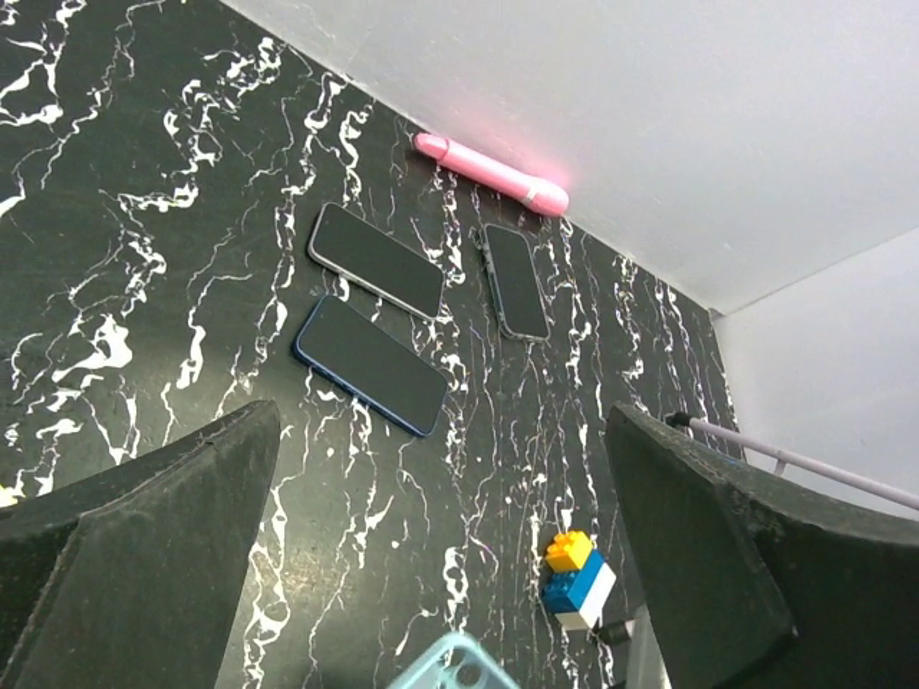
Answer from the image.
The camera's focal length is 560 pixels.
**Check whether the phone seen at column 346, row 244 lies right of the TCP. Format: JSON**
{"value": false}

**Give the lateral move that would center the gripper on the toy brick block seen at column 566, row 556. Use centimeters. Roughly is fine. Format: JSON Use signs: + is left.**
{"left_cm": -11}

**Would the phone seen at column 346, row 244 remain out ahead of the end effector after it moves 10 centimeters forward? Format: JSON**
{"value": true}

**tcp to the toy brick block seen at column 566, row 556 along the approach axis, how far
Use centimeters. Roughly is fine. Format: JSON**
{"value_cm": 11}

